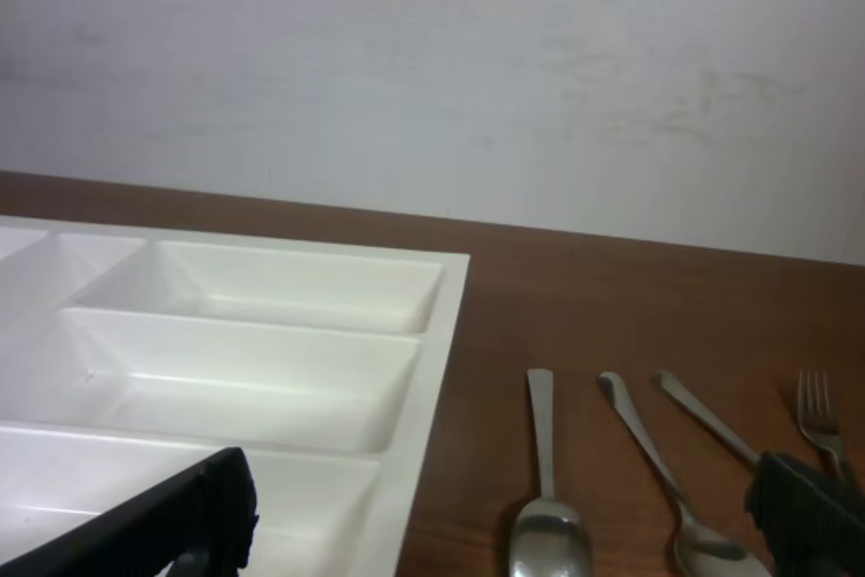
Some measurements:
If the frame stays fixed, which way must the picture move to put the fork at column 817, row 411 in the centre, left or right?
Options: left | right
left
If the robot turned its wrist camera as little as possible so that the metal handle at column 663, row 379 just slipped out of view, would it turn left or right?
Options: left | right
left
If the spoon at column 550, row 547 is struck on the side facing toward the fork at column 817, row 411, which way does it get knocked from the camera's view, left or right?
Options: left | right
left
Trimming one side off the image so that the metal handle at column 663, row 379 is cut out, which side goes, the left or right?
Options: left | right
right
